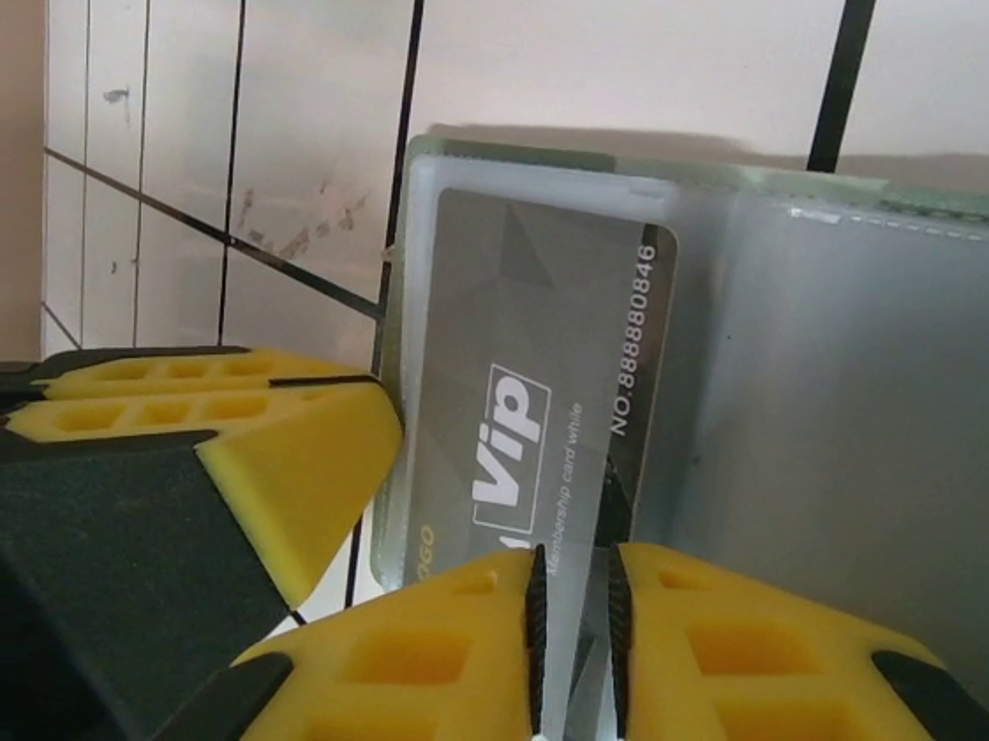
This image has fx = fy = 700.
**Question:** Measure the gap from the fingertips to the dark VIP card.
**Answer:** 0.042 metres

